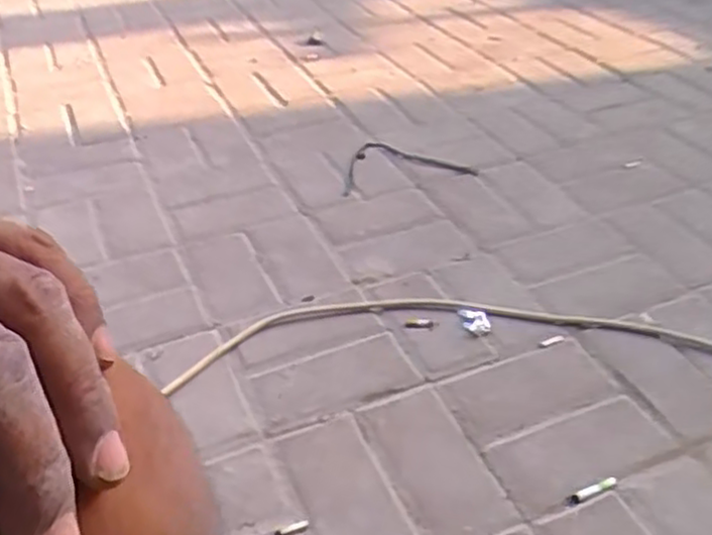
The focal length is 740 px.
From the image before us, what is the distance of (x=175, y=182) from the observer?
4.356 ft

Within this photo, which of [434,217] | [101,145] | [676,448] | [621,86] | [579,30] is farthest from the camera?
[579,30]

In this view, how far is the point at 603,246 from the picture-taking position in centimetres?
113.8

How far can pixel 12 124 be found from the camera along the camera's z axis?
151.1cm

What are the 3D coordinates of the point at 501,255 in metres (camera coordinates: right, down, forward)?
(0.225, -0.018, 1.148)

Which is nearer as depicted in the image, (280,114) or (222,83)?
(280,114)

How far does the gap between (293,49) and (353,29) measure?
0.865 ft

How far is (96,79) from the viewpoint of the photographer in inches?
64.72

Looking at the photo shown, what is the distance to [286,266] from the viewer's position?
1125mm

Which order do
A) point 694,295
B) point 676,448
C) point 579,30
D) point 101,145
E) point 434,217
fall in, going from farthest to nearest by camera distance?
point 579,30 → point 101,145 → point 434,217 → point 694,295 → point 676,448

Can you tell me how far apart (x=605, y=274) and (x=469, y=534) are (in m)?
0.470

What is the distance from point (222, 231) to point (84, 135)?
0.488 metres

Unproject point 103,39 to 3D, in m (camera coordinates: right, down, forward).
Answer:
(-0.623, -0.561, 1.831)

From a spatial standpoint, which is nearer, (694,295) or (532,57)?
(694,295)

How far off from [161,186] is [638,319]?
82.2cm

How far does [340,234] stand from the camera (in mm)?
1190

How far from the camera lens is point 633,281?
1.061 metres

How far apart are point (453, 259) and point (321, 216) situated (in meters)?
0.260

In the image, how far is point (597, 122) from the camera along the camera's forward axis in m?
1.492

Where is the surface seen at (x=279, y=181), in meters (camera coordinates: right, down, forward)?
(-0.136, -0.154, 1.330)

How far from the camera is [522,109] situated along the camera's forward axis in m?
1.500

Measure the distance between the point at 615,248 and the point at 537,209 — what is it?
0.510ft

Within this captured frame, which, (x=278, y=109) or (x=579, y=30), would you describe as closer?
(x=278, y=109)
